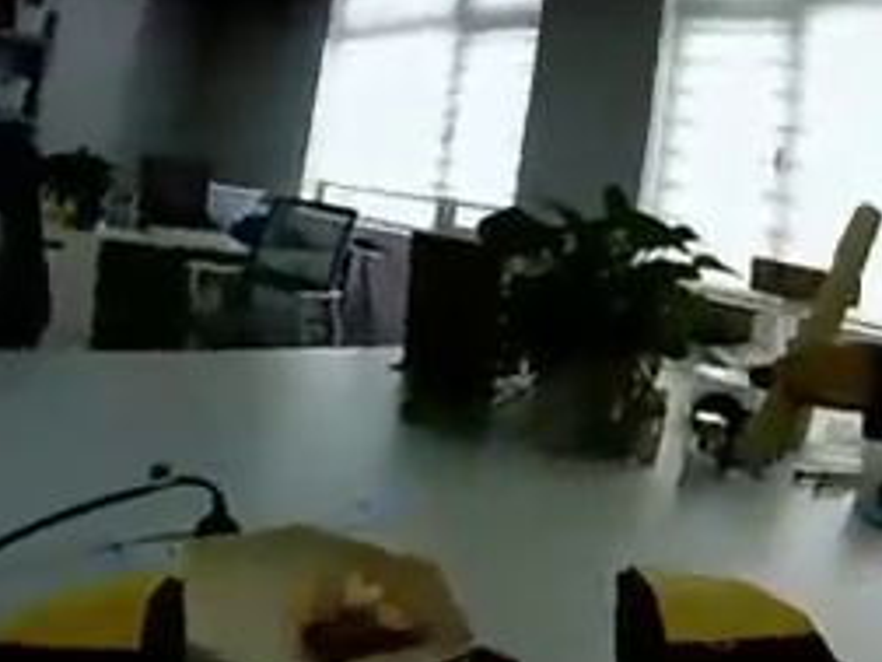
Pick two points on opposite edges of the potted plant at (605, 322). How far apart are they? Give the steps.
Physical size ≈ 28.3 cm
Endpoints: (501, 344), (690, 306)
Size in pixels = √((690 - 501)² + (344 - 306)²) = 193 px
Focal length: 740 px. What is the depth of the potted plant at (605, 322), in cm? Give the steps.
Depth = focal length × physical size / size in pixels = 740 × 28.3 / 193 = 108.5 cm
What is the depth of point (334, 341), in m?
2.87
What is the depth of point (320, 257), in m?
3.03
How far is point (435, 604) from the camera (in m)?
0.48
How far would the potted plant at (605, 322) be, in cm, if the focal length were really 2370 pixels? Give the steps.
Depth = focal length × physical size / size in pixels = 2370 × 28.3 / 193 = 347.5 cm
